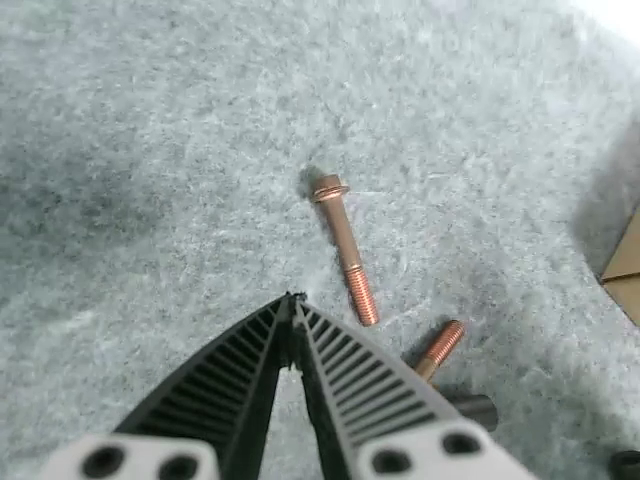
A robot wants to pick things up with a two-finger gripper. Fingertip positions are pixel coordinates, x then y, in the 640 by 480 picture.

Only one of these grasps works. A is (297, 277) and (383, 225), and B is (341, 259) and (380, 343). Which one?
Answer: A

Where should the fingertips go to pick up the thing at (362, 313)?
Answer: [[315, 262], [370, 241]]

